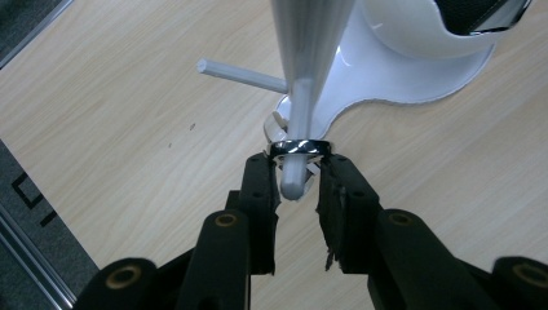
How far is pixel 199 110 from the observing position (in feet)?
1.006

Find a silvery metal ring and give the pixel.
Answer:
(300, 146)

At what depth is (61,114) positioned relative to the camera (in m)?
0.320

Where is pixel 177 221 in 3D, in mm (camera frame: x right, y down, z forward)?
(-105, 73, 306)

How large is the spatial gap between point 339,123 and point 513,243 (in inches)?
8.33

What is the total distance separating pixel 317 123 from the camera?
283mm

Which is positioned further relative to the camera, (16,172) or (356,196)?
(16,172)

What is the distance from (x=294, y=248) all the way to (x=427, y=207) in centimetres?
14.4

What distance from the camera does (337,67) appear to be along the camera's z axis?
0.285 meters

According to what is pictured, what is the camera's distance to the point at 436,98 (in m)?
0.274

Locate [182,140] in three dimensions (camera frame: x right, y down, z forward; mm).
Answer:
(-100, -17, 308)

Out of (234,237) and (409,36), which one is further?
(409,36)

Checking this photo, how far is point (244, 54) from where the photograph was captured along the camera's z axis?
0.997 ft

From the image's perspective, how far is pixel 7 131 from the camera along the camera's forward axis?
1.065ft

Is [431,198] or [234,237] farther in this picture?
[431,198]

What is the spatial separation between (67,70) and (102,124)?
0.077m

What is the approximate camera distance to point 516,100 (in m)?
0.282

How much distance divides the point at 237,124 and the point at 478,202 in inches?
10.29
